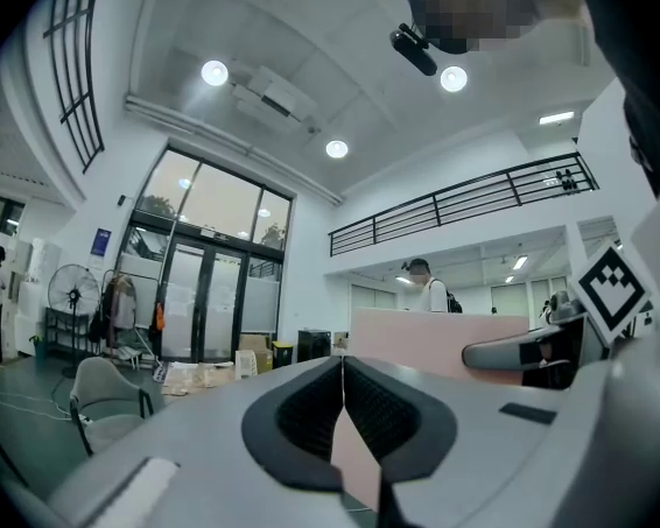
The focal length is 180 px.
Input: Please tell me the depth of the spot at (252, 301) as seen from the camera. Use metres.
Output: Approximately 3.572 m.
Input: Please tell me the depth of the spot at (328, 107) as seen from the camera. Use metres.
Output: Approximately 3.236 m.
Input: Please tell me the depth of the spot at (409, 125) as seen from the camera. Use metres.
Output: Approximately 3.454 m.
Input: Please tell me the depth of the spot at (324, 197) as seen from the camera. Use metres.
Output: Approximately 4.991 m.
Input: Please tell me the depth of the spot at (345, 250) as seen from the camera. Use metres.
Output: Approximately 4.471 m.
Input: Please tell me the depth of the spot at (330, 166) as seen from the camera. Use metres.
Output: Approximately 4.831 m.
